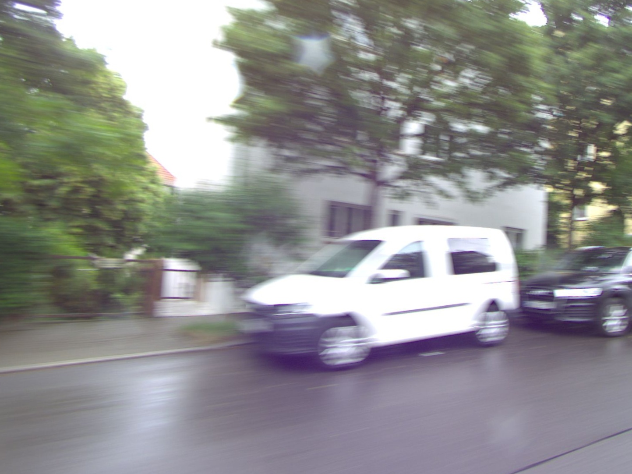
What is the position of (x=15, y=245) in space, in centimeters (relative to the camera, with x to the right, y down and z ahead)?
(-602, 16, 910)

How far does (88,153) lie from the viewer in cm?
1051

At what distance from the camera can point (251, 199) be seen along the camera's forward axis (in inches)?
275

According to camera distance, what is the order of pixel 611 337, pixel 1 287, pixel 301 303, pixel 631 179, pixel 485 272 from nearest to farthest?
pixel 301 303 → pixel 485 272 → pixel 611 337 → pixel 1 287 → pixel 631 179

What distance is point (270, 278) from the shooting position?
6.56m

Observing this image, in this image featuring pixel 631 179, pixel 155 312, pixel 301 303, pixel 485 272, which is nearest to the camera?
pixel 301 303

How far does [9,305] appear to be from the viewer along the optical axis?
362 inches

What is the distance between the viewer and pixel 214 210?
662 centimetres

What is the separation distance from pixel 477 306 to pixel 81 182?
21.1 metres

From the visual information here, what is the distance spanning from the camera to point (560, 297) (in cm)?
737

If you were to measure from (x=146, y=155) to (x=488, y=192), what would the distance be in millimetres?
20591

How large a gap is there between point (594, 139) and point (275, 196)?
1049 centimetres

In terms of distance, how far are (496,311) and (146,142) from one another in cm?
959

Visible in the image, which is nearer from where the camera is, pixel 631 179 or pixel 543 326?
pixel 543 326

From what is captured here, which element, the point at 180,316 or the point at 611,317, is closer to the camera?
the point at 611,317

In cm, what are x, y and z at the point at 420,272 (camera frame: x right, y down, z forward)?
(144, 47, 586)

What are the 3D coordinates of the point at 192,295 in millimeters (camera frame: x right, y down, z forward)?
(-3867, 1775, 13807)

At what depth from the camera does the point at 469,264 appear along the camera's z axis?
625 cm

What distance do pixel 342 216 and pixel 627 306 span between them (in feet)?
29.6

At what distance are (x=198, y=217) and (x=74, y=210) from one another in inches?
777

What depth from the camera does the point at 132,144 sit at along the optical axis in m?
11.2

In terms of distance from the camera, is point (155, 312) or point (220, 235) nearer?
point (220, 235)

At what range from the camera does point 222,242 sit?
685cm
